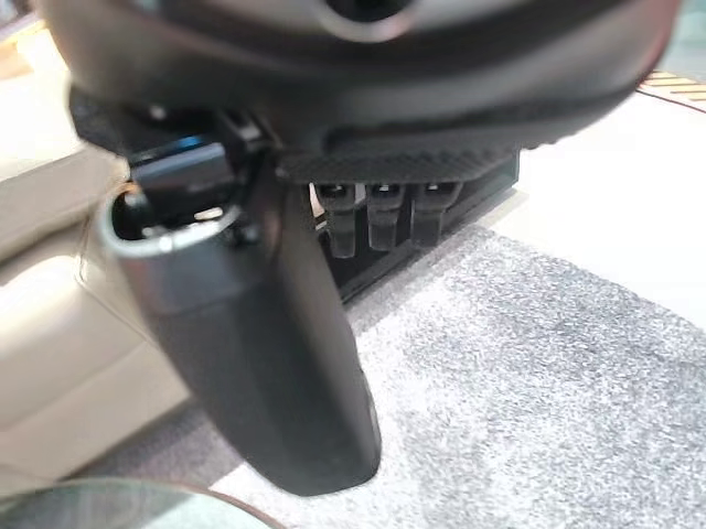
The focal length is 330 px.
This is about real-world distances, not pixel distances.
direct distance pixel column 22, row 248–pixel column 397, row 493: 560 millimetres.
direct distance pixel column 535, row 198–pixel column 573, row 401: 424 millimetres.
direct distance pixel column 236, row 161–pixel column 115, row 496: 247 millimetres.
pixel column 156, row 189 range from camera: 60 millimetres.
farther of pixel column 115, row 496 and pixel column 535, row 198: Pixel column 535, row 198.
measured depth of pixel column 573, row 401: 431 millimetres.
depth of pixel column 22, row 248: 415 millimetres.
